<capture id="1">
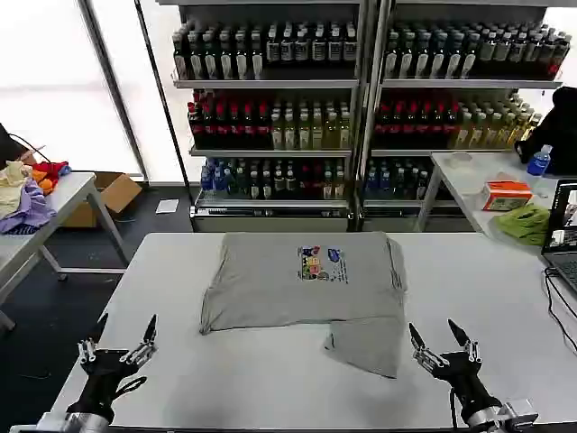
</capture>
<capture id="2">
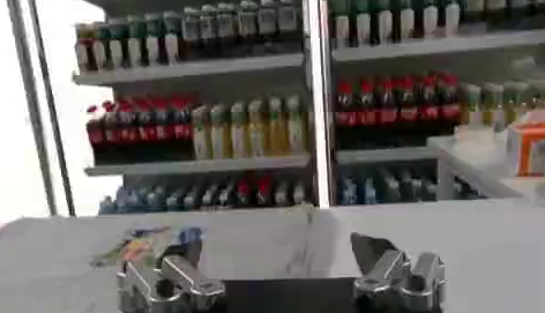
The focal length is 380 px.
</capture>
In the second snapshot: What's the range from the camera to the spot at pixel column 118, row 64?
That's 1.46 m.
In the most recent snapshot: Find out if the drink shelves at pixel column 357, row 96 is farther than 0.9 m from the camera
Yes.
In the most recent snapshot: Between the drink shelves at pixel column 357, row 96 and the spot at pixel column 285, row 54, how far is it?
Best guess: 0.30 m.
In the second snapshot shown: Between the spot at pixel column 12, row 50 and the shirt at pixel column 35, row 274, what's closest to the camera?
The shirt at pixel column 35, row 274, by the look of it.
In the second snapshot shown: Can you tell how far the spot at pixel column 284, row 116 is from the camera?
Looks like 1.41 m.
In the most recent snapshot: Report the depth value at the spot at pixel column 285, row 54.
I'd estimate 1.39 m.
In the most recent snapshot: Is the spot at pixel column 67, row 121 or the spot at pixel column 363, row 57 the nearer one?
Should be the spot at pixel column 363, row 57.
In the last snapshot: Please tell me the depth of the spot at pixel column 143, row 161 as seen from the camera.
I'd estimate 1.48 m.
